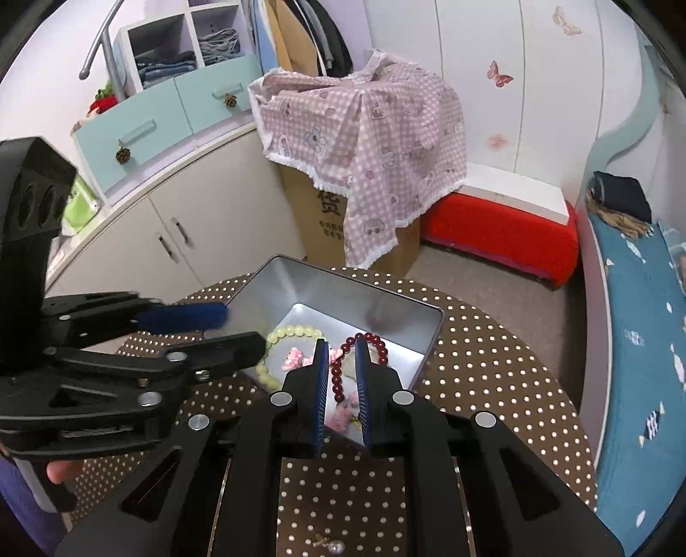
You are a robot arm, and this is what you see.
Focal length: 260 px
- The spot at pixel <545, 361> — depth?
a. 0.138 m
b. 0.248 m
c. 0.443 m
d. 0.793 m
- d. 0.793 m
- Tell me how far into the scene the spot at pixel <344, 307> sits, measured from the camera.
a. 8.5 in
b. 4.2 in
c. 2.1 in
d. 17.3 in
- a. 8.5 in
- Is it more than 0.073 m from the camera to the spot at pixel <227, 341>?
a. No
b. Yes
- b. Yes
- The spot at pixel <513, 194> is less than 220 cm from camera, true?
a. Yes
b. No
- a. Yes
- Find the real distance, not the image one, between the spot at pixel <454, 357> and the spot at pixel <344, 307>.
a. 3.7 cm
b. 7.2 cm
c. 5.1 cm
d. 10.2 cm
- d. 10.2 cm
